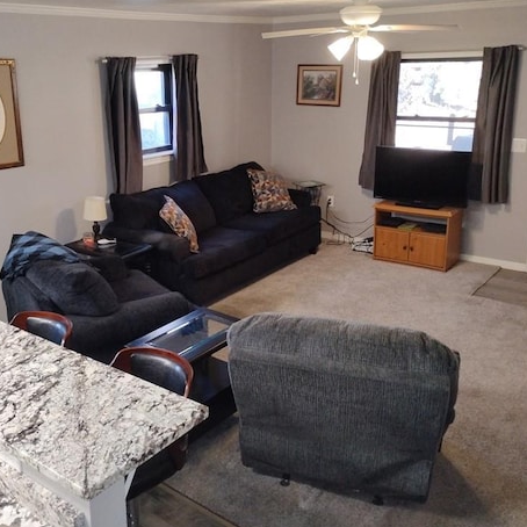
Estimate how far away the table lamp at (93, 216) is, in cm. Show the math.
Opposite edges: (94, 195), (94, 242)
Physical size ~ 38.3 cm
Size in pixels = 242 - 195 = 47 px
Focal length ~ 610 px
Depth = focal length * physical size / size in pixels = 610 * 38.3 / 47 = 497.1 cm
